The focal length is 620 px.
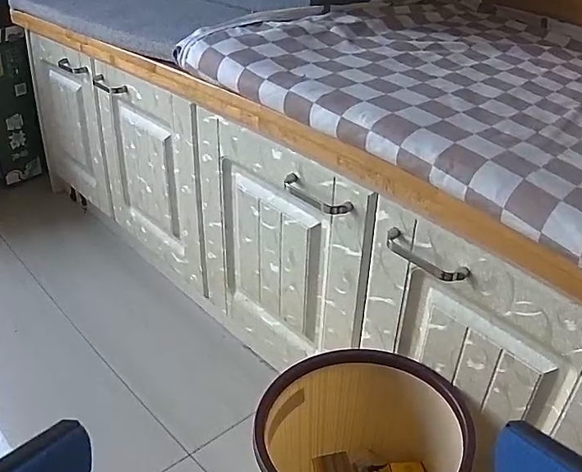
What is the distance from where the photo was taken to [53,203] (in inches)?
59.69

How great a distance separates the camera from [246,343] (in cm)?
110.6

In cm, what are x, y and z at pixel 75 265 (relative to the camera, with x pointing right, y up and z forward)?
(-48.0, -6.1, 130.6)

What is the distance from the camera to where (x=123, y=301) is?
1.21 metres

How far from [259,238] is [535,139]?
43.8cm

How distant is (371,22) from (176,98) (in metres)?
0.32

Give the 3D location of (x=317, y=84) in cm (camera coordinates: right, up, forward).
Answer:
(3.0, 17.3, 68.1)

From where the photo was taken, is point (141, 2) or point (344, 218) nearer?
point (344, 218)

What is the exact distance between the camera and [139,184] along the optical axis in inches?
44.81

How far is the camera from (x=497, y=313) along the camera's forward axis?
606 millimetres

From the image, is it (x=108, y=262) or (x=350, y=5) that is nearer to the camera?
(x=350, y=5)

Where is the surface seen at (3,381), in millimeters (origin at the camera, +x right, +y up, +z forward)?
(-532, -261, 1022)

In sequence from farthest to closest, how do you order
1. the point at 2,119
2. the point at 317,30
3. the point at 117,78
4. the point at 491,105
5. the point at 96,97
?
the point at 2,119
the point at 96,97
the point at 117,78
the point at 317,30
the point at 491,105

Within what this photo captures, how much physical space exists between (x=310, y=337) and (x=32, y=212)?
0.94 m

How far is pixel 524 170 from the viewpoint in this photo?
53.2 centimetres

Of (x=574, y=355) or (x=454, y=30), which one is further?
(x=454, y=30)

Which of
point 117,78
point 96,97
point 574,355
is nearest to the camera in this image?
point 574,355

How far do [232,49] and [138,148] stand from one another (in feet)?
1.29

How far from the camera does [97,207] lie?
1.46 m

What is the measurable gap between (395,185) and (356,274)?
18.0cm

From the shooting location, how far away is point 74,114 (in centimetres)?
126.9

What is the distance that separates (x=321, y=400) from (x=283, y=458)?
0.09 metres

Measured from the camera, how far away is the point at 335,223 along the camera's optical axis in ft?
2.46
